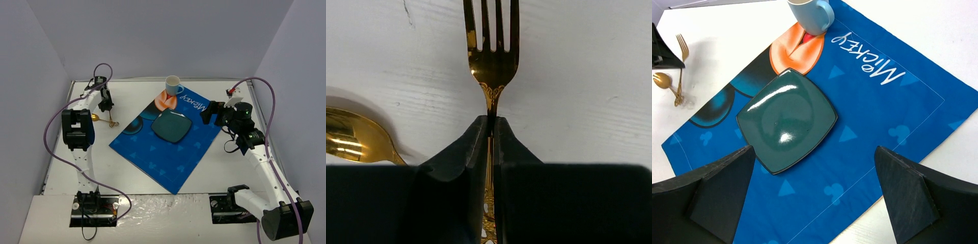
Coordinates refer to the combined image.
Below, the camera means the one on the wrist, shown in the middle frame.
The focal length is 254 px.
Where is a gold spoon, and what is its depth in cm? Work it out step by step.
Location: (342, 134)
Edges: (343, 158), (357, 115)
Apparent size = √((357 - 343)² + (158 - 115)²) = 45 px
True size ≈ 3.0 cm
Depth = focal length × true size / apparent size = 254 × 3.0 / 45 = 16.9 cm
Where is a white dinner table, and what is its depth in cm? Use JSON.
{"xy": [608, 30], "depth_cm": 16.0}
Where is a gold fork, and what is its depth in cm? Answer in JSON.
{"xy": [494, 65], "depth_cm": 13.5}
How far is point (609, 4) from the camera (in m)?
0.15
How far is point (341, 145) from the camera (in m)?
0.16
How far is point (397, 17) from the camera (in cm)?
15.0
